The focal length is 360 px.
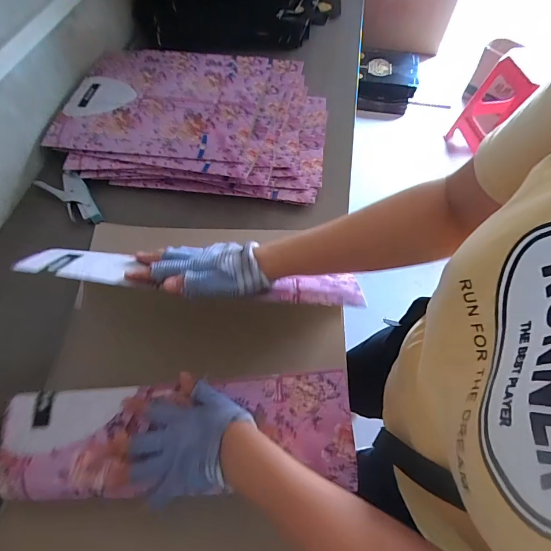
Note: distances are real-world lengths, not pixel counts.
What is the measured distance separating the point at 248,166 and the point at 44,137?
409 mm

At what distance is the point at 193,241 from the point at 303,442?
0.372 m

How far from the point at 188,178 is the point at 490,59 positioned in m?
1.687

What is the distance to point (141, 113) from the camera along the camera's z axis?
2.269 ft

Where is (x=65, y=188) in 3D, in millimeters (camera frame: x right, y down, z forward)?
(-381, -158, 654)

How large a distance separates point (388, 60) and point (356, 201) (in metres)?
0.726

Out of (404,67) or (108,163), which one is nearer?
(108,163)

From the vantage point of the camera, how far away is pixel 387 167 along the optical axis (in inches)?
82.03

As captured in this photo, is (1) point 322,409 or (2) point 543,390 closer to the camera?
(2) point 543,390

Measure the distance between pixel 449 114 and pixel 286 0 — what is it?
4.778ft

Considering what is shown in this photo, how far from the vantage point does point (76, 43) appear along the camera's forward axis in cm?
72.7

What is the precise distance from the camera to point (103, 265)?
1.382ft

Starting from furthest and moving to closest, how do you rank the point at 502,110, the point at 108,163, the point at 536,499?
the point at 502,110 → the point at 108,163 → the point at 536,499

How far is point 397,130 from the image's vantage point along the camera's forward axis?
76.40 inches

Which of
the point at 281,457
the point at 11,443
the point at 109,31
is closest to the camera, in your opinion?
the point at 281,457

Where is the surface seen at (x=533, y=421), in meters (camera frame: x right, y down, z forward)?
(0.121, 0.068, 0.168)

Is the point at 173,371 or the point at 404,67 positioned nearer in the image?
the point at 173,371

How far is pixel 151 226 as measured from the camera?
0.610 metres

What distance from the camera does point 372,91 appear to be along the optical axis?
179.9 cm

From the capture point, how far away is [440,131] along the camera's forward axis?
196.6cm

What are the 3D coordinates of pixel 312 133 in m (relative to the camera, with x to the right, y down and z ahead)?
(0.075, -0.288, 0.733)

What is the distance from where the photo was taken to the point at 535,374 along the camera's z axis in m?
0.174

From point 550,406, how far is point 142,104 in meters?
0.771
